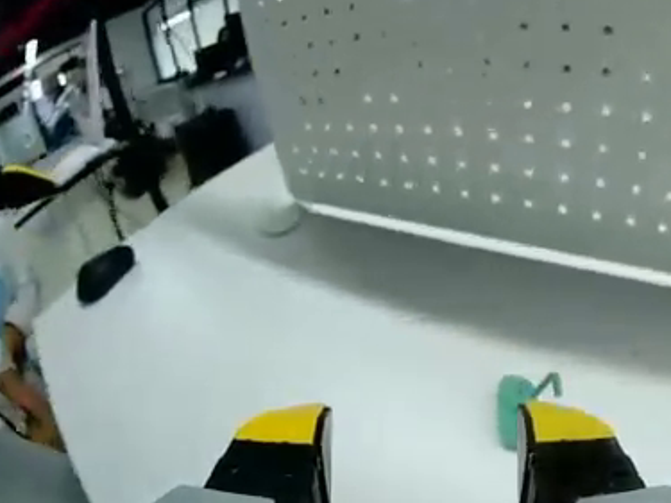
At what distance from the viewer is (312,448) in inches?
3.27

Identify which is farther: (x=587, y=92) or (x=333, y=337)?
(x=333, y=337)

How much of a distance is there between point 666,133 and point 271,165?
528mm

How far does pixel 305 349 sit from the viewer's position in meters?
0.266

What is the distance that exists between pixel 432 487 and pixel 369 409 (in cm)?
6.3

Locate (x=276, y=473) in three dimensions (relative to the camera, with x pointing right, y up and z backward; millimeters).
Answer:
(-15, -47, -72)

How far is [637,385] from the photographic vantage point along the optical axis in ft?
0.519

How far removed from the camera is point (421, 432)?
191 mm

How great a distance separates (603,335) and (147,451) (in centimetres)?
32.2

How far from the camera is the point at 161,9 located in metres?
4.791

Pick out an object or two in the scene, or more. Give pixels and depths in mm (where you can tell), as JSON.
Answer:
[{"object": "pegboard", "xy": [616, 58], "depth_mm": 149}, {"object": "loose hook", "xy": [521, 401]}]

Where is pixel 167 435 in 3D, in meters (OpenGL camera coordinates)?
(-0.127, -0.129, -0.230)

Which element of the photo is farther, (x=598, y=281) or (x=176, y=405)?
(x=176, y=405)

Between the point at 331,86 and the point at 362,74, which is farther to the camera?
the point at 331,86

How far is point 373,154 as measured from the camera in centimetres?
31.8

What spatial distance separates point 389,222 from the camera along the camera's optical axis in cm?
36.0

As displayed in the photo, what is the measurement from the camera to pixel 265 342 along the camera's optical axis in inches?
11.09

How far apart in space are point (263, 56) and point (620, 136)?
1.033 feet
